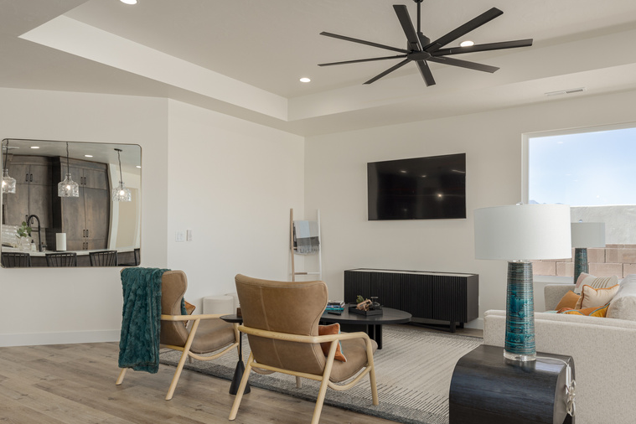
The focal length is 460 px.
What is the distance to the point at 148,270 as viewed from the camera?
11.2ft

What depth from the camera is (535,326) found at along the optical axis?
90.5 inches

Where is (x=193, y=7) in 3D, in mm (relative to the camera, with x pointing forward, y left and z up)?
(3887, 972, 1614)

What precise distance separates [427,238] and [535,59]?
250cm

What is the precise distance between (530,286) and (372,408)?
4.53 ft

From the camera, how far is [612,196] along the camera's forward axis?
4.86m

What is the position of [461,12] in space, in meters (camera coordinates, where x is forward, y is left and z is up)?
(3.82, -1.18, 1.63)

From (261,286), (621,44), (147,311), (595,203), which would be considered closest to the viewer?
(261,286)

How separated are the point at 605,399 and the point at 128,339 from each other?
307 centimetres

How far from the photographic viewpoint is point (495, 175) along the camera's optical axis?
18.2 feet

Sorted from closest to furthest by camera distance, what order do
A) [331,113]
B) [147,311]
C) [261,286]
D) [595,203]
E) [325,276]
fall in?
[261,286] < [147,311] < [595,203] < [331,113] < [325,276]

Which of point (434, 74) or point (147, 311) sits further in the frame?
point (434, 74)

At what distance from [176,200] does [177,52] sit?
157 centimetres

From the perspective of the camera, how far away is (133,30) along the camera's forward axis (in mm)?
4347

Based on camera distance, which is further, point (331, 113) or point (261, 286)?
point (331, 113)

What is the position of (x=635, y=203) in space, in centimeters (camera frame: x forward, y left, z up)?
(471, -340, 10)

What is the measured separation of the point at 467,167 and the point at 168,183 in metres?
3.56

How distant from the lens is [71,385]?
11.7ft

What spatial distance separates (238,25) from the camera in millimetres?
4184

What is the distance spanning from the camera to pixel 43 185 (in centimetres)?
508

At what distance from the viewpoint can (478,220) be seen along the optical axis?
215cm

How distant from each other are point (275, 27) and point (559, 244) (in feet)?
10.4

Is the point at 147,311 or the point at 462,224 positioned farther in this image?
the point at 462,224
